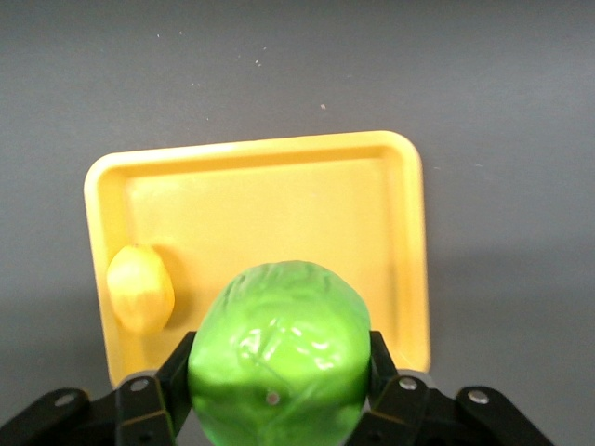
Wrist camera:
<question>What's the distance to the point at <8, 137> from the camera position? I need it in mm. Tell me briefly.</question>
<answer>About 370 millimeters.</answer>
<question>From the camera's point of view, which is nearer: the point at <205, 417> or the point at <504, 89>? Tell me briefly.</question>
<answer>That would be the point at <205, 417>.</answer>
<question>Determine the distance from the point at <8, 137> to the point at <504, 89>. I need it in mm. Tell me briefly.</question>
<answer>About 511 millimeters.</answer>
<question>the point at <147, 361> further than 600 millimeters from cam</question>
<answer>No.</answer>
